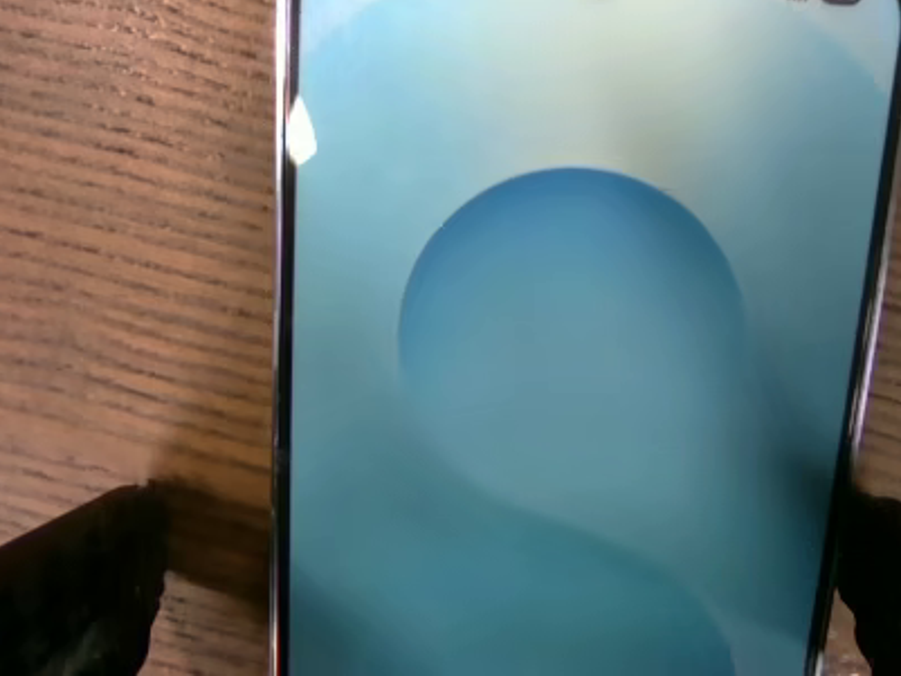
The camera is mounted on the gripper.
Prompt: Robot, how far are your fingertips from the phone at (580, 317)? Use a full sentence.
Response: Distance from the claw tips to the phone at (580, 317) is estimated at 3.1 centimetres.

